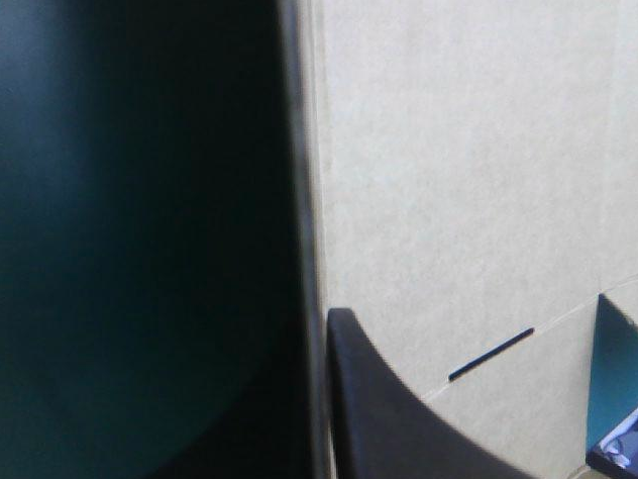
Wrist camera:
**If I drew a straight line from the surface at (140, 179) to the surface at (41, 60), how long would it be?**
37 millimetres

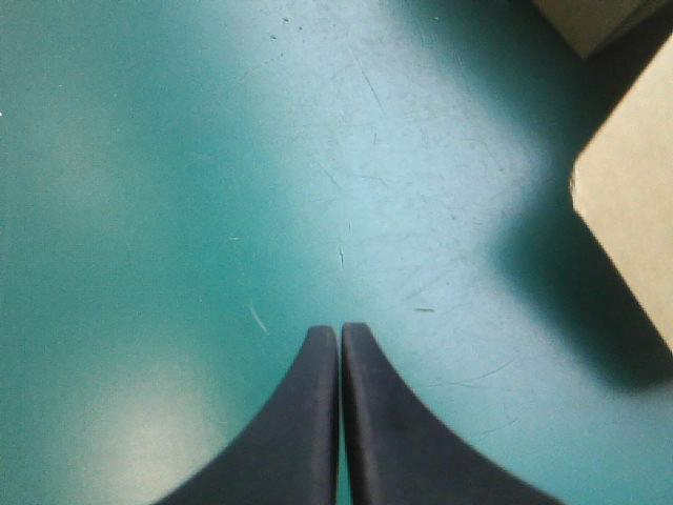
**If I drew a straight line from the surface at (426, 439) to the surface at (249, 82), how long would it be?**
263 millimetres

